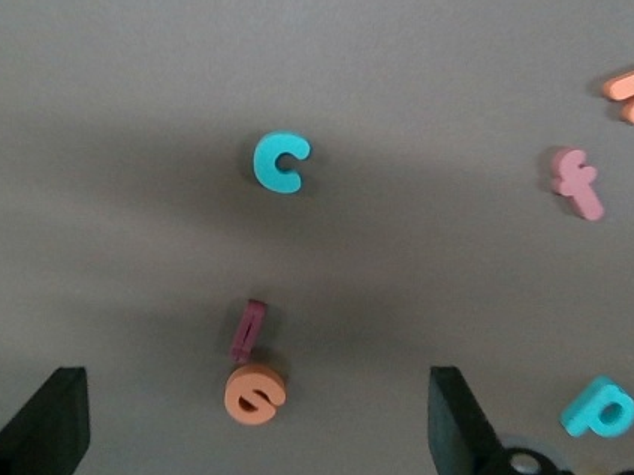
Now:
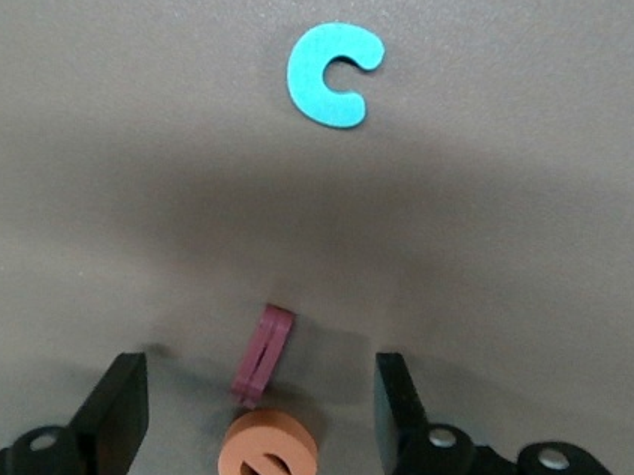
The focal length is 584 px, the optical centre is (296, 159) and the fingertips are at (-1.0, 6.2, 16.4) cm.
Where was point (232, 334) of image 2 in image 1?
[219, 298]
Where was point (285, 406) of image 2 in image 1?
[264, 360]
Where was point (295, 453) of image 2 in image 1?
[272, 388]
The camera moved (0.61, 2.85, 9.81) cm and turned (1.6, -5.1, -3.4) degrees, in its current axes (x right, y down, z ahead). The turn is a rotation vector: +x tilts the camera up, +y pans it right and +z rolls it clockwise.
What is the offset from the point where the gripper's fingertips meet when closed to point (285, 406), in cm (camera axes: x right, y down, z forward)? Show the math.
Match in image 1: (264, 360)
Lens distortion: small
Corrected for the turn = (264, 360) rotated by (-1.6, 5.1, 3.4) degrees = (303, 377)
Parallax in y = 377 - 406 = -29 px
Pixels from centre = 377 - 159 = 218 px
Depth = (focal length * move down - pixels from centre * move ahead) / parallax = (584 * 2.85 - 218 * 9.81) / (-29) = (1664.4 - 2138.58) / (-29) = -474.18 / (-29) = 16.4 cm
Right of the camera = (x - centre x) * depth / focal length = (285 - 296) * 16.4 / 584 = -0.3 cm
Down from the camera = (y - centre y) * depth / focal length = (406 - 159) * 16.4 / 584 = 6.9 cm
Offset = (right, down, depth) - fingertips = (-0.3, 6.9, 16.4) - (-1.0, 6.2, 16.4) = (0.7, 0.7, 0.0) cm
Between the fingers? yes
